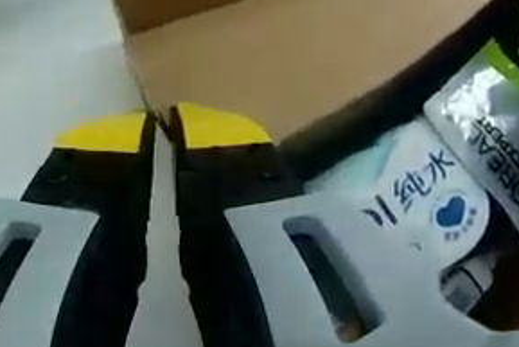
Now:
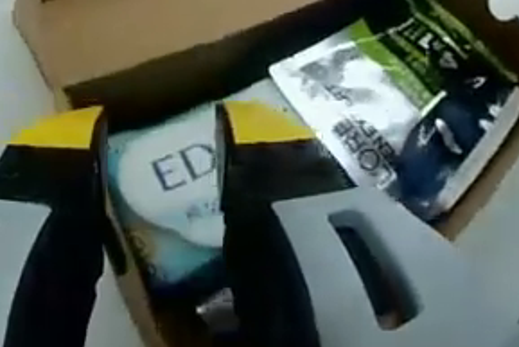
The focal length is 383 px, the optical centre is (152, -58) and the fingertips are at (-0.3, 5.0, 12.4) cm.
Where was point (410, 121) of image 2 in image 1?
out of view
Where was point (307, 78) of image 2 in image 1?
[457, 111]
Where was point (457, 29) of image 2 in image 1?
out of view
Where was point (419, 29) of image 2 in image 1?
out of view
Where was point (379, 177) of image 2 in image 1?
out of view
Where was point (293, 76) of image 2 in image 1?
[443, 108]
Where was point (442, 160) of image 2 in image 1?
out of view
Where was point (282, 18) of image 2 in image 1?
[432, 52]
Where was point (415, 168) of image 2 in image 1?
out of view
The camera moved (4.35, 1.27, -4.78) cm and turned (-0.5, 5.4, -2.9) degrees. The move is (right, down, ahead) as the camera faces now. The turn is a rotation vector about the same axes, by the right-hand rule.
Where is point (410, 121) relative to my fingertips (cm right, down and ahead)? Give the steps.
In image 1: out of view, so can't triangulate
Depth ≈ 15.4 cm
Right of the camera ≈ 13.9 cm
Down from the camera ≈ 9.6 cm
Offset = (right, down, depth) - fingertips = (13.9, 9.6, 15.4) - (-0.3, 5.0, 12.4) = (14.2, 4.6, 3.0) cm
Would the fingertips close on that exact spot? no
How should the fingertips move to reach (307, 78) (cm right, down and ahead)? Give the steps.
In image 1: (457, 111)
Lens distortion: too large to triangulate
Depth ≈ 18.6 cm
Right of the camera ≈ 8.4 cm
Down from the camera ≈ 7.3 cm
Offset = (right, down, depth) - fingertips = (8.4, 7.3, 18.6) - (-0.3, 5.0, 12.4) = (8.7, 2.3, 6.2) cm
Would the fingertips close on that exact spot? no
